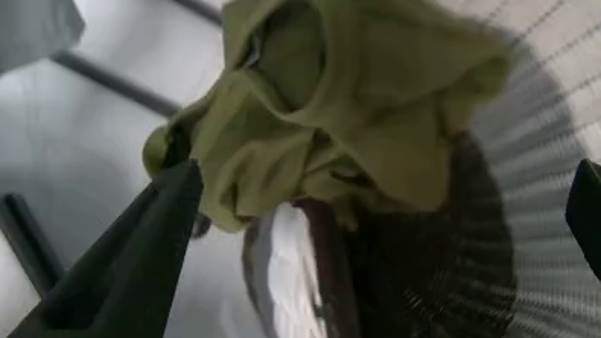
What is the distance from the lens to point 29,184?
641 millimetres

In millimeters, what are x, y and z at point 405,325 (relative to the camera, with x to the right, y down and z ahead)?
(149, 220, 676)

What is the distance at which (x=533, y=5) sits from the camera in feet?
1.319

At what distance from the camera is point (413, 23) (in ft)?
0.548

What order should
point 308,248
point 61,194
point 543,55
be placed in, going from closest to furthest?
point 308,248
point 543,55
point 61,194

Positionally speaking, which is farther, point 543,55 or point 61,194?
point 61,194

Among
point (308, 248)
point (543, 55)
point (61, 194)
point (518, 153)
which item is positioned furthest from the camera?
point (61, 194)

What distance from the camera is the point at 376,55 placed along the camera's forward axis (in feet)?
0.535

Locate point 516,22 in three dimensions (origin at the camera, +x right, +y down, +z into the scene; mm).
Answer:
(194, -132, 426)

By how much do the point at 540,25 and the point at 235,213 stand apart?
0.332 meters

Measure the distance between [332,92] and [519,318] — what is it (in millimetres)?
514

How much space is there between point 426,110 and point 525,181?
40.9 cm

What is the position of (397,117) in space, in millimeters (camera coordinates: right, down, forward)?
(36, -19, 180)

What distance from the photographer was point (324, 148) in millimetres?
201

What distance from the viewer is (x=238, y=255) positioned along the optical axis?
0.674 meters

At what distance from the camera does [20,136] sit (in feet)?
2.104

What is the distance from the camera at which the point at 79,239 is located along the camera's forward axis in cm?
64.8

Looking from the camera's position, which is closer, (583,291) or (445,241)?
(583,291)

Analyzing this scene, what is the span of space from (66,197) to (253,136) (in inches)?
20.21

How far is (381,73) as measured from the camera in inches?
6.50

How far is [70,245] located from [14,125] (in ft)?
0.535

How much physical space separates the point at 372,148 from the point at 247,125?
0.062 meters
